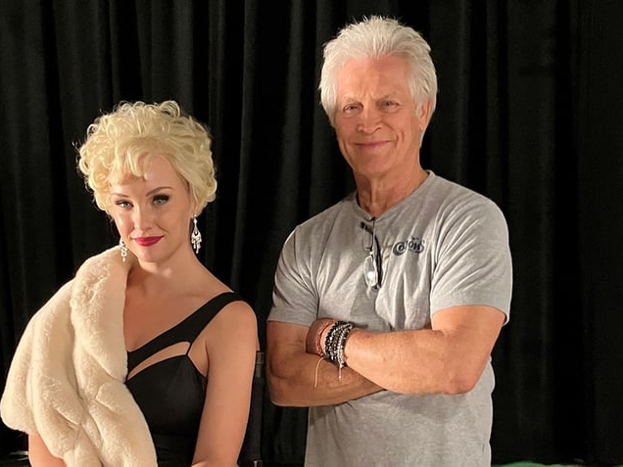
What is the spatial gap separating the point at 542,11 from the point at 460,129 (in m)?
0.45

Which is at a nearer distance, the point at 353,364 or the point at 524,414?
the point at 353,364

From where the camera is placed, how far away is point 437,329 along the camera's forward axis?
1.47 m

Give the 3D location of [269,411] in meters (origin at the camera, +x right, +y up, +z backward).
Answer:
(-0.15, -0.62, -2.63)

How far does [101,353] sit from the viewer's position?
4.93ft

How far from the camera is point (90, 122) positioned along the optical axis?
8.75 feet

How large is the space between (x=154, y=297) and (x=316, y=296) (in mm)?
361

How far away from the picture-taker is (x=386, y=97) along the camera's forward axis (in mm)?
1603

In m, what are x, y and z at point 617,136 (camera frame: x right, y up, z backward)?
(0.97, 0.31, -2.40)

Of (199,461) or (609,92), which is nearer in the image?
(199,461)

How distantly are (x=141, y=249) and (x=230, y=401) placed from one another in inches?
14.5

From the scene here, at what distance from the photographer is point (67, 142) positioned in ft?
8.90

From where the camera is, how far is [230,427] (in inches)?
58.7

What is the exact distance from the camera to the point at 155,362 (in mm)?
1540

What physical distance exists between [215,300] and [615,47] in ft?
5.18

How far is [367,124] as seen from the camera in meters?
1.60

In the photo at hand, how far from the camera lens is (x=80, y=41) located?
266cm

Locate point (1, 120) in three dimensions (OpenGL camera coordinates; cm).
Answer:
(-114, 41, -276)

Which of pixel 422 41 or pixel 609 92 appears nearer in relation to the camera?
pixel 422 41

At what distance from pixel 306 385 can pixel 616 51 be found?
1540 mm

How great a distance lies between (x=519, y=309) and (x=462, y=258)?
107 centimetres
